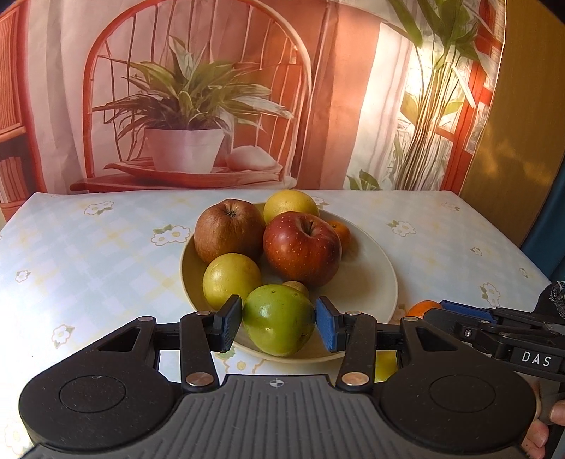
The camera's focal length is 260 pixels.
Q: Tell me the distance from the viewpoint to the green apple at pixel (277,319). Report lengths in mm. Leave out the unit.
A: 139
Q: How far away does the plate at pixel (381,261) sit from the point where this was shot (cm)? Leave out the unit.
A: 24.8
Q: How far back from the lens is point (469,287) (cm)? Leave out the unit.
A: 26.2
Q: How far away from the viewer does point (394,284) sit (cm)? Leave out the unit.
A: 21.8
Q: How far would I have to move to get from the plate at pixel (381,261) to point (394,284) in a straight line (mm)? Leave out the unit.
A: 34
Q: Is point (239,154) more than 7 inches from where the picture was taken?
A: yes
